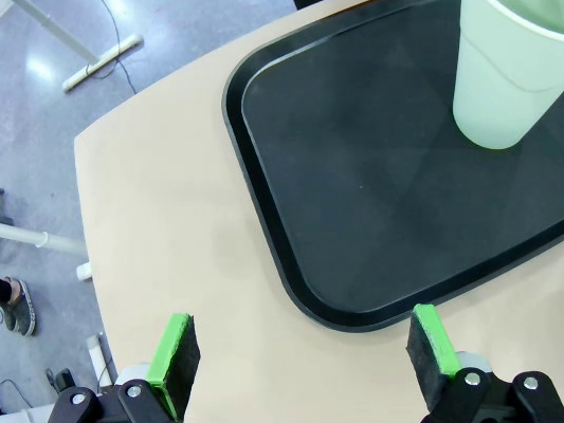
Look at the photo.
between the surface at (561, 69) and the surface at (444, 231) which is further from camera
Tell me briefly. The surface at (444, 231).
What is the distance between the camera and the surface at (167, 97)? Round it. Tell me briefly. Maybe 37 cm.
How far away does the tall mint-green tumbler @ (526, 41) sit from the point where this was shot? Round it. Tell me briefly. It's about 13 cm away.
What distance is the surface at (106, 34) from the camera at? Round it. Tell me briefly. Estimated at 171 cm.
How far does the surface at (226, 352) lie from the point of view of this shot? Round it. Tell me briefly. Depth: 30 cm.
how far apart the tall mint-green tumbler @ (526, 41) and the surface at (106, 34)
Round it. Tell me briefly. ~207 cm
